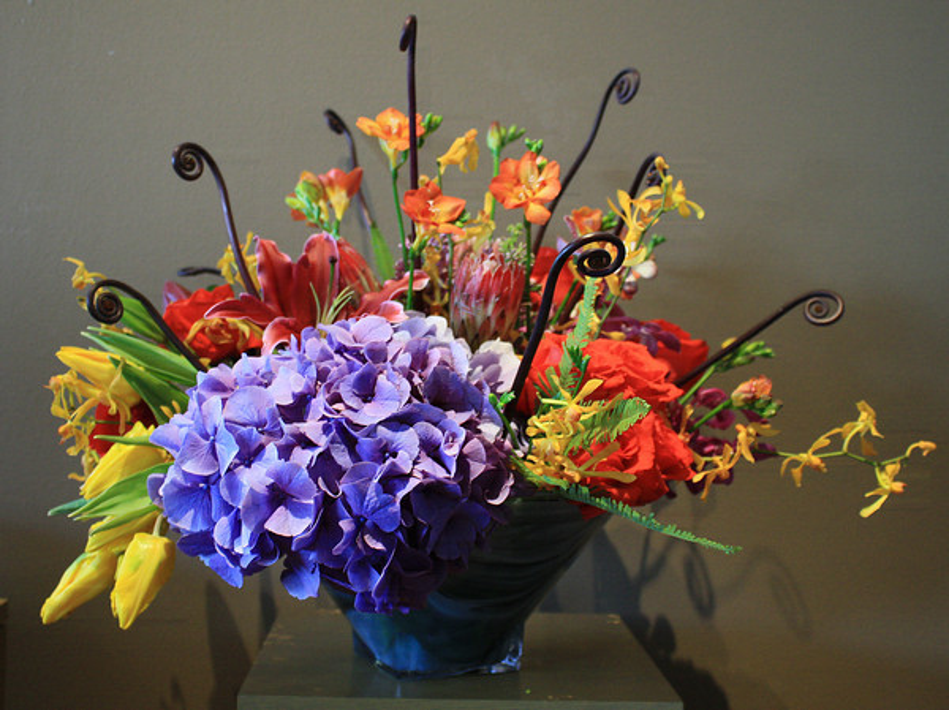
The red lily located at column 312, row 288 length? A rough figure will do.
Approx. 13 cm
Grasp planning: width of the hydrangea cluster located at column 342, row 462? A rough figure will do.
Approx. 18 cm
Checking: how far is the flower arrangement located at column 408, row 385 from my camera right now? A rough figure will do.
Approx. 70 cm
how far away is the curled willow stem located at column 623, row 98 from the flower arrangement located at column 408, row 385
A rough figure will do.
Approx. 31 cm
